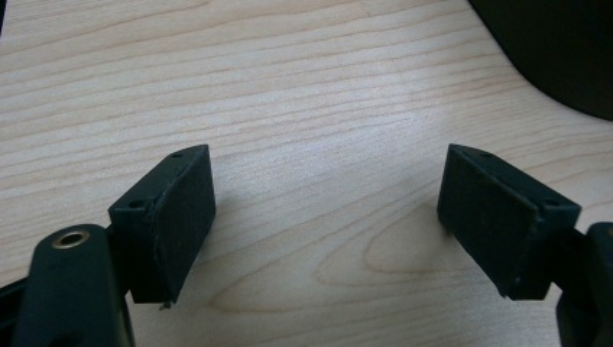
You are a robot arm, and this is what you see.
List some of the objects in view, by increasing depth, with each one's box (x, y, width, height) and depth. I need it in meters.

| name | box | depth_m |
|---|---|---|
| black plastic object | [12, 226, 121, 121] | 0.052 |
| black plastic object | [438, 145, 175, 202] | 0.068 |
| black plastic object | [108, 146, 107, 156] | 0.068 |
| black plastic object | [470, 0, 143, 120] | 0.124 |

